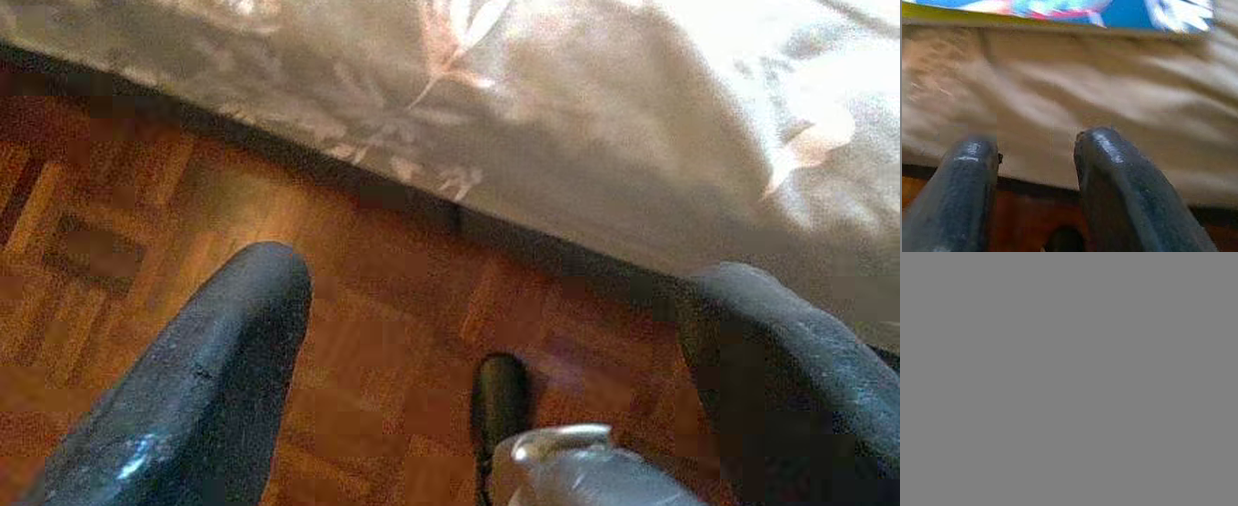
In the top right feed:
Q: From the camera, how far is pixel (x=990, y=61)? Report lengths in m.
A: 0.237 m
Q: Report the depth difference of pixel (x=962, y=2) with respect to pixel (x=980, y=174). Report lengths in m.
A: 0.160 m
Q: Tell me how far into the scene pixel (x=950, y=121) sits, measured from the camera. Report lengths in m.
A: 0.253 m
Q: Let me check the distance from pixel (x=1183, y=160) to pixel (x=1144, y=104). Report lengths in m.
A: 0.048 m
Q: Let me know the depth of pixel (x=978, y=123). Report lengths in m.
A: 0.252 m
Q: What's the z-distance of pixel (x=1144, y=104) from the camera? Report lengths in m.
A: 0.239 m
